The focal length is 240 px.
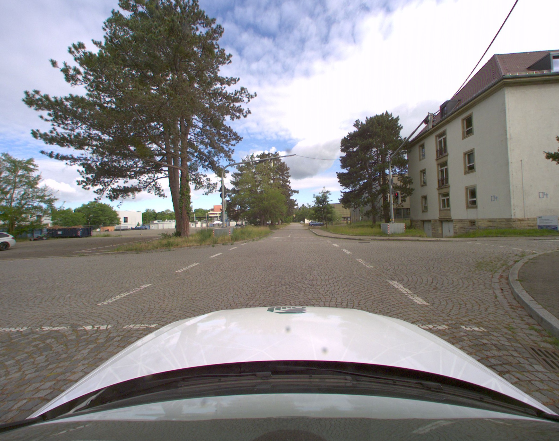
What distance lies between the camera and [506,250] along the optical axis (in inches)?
382

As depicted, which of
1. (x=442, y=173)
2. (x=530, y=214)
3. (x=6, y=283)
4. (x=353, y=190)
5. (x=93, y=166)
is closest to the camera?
(x=6, y=283)

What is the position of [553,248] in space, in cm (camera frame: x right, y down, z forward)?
(1150, 117, 974)

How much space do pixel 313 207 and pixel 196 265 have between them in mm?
39420

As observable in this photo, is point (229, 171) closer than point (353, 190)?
Yes

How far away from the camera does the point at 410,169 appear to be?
34.7m

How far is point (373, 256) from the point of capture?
9.04 m

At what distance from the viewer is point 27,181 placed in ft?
96.0

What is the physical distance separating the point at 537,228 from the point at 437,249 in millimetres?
11536

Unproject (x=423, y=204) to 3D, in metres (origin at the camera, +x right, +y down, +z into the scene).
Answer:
(19.51, -2.15, 31.55)

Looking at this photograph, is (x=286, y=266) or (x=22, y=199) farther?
(x=22, y=199)

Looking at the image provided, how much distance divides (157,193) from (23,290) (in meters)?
20.5

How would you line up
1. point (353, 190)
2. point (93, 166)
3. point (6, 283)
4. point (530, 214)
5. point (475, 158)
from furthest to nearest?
point (353, 190) > point (475, 158) > point (530, 214) > point (93, 166) > point (6, 283)

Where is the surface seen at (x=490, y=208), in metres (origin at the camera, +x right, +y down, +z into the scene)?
(18.69, -1.03, 20.59)

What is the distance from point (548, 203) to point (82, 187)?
3678 cm

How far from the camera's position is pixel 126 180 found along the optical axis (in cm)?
2393

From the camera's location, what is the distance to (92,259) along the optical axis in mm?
11892

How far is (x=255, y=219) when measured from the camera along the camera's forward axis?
179 feet

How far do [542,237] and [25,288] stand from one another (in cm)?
2368

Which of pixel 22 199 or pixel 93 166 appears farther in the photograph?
pixel 22 199

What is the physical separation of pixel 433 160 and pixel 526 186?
37.8 feet

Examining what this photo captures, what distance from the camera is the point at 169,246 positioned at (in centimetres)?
1540

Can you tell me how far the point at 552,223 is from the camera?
1554cm
